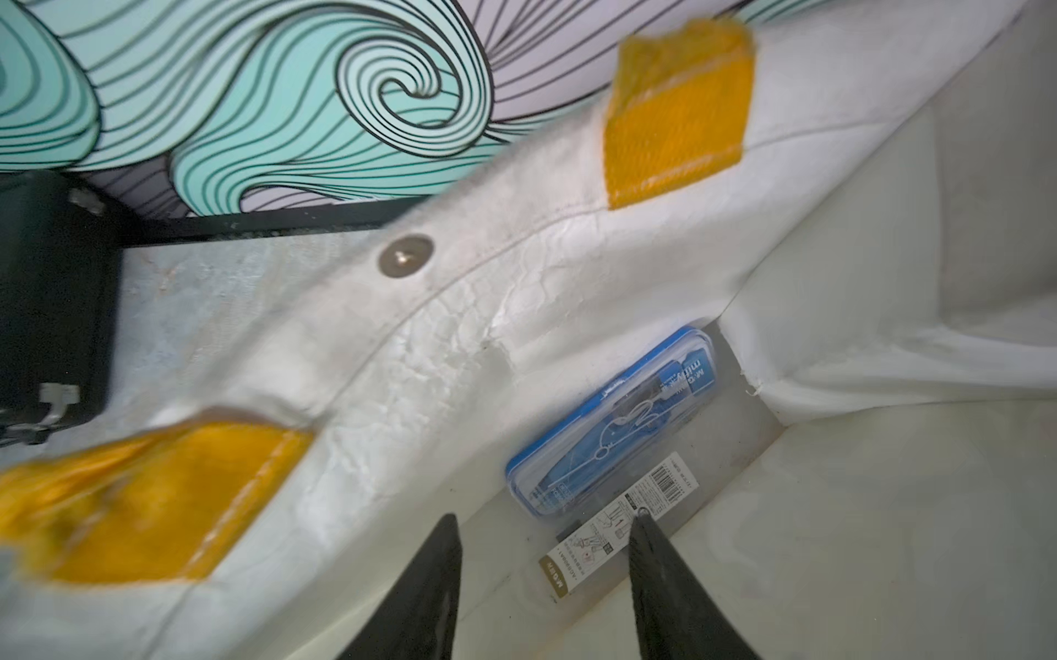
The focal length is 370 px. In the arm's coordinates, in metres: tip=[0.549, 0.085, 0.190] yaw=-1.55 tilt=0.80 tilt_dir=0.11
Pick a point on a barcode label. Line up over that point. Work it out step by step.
Barcode label: pixel (662, 477)
Going straight down, the gripper lands at: (558, 494)
Offset right in the picture ≈ 0.068 m
Offset up in the picture ≈ 0.010 m
Picture right, in the arm's axes = (cos(yaw), sin(yaw)) = (cos(-1.55), sin(-1.55)) = (0.021, -1.000)
Picture up, in the arm's axes = (-sin(yaw), cos(yaw)) = (1.000, 0.021)
Move = offset right × picture right + offset up × picture up = 0.068 × (0.021, -1.000) + 0.010 × (1.000, 0.021) = (0.011, -0.068) m
New position = tip + move = (0.549, 0.085) + (0.011, -0.068) = (0.560, 0.017) m
Length of the move = √(0.011² + (-0.068)²) = 0.069 m
Lined up to begin with (within 0.02 m)? 0.069 ≥ 0.02, so no
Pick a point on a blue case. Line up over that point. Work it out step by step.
Blue case: pixel (651, 397)
Going straight down, the gripper lands at: (558, 494)
Offset right in the picture ≈ 0.060 m
Offset up in the picture ≈ 0.055 m
Picture right, in the arm's axes = (cos(yaw), sin(yaw)) = (cos(-1.55), sin(-1.55)) = (0.021, -1.000)
Picture up, in the arm's axes = (-sin(yaw), cos(yaw)) = (1.000, 0.021)
Move = offset right × picture right + offset up × picture up = 0.060 × (0.021, -1.000) + 0.055 × (1.000, 0.021) = (0.056, -0.059) m
New position = tip + move = (0.549, 0.085) + (0.056, -0.059) = (0.605, 0.026) m
Length of the move = √(0.056² + (-0.059)²) = 0.081 m
Lined up to begin with (within 0.02 m)? 0.081 ≥ 0.02, so no
